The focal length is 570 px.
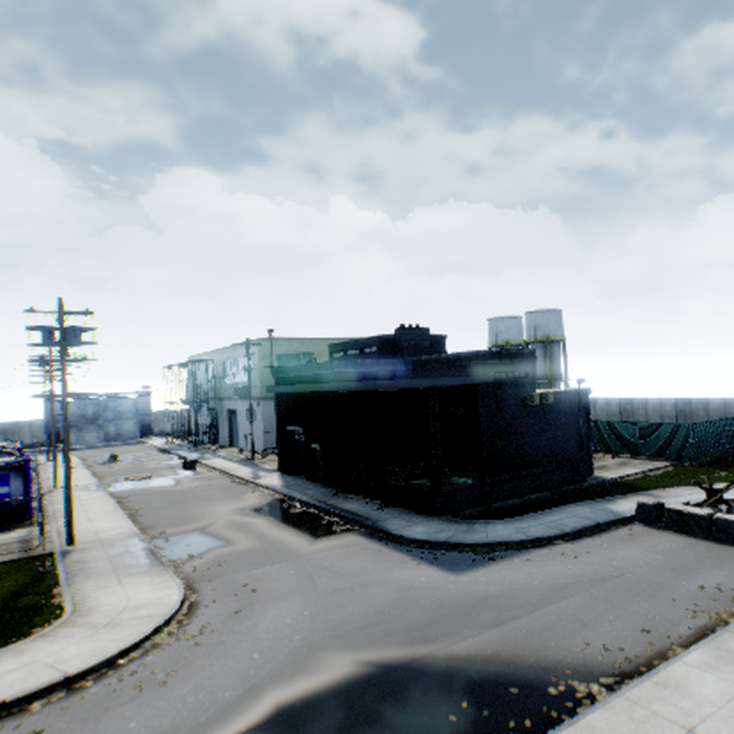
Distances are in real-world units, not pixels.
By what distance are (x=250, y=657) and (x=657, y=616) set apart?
9.72 meters

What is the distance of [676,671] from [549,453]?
1889 cm

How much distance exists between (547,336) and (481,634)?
4867 cm

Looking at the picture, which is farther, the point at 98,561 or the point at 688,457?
the point at 688,457

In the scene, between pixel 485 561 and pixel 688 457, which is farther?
pixel 688 457

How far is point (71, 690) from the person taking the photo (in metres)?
12.8

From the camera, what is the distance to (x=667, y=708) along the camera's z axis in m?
9.12

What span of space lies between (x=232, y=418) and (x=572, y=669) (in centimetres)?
5080

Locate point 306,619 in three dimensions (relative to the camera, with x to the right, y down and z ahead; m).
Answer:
(-1.45, 6.67, 15.10)

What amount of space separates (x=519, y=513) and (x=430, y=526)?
13.6 ft

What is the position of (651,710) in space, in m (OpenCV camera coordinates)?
(4.95, 5.97, 9.14)

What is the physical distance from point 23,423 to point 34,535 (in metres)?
52.3

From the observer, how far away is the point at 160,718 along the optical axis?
11.3 meters

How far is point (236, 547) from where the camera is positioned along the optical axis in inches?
895

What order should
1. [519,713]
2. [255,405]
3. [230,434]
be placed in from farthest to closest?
[230,434] > [255,405] > [519,713]

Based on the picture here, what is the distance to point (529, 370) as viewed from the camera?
2828cm

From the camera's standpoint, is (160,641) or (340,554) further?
(340,554)

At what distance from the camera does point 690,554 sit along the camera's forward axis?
16.9 meters

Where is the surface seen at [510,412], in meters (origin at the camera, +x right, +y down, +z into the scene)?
(7.30, 2.40, 27.50)

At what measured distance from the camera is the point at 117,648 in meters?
14.2

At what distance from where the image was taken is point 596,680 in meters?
10.6

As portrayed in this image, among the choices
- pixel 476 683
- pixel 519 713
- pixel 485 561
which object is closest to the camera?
pixel 519 713

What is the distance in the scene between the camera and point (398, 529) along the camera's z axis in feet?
73.5
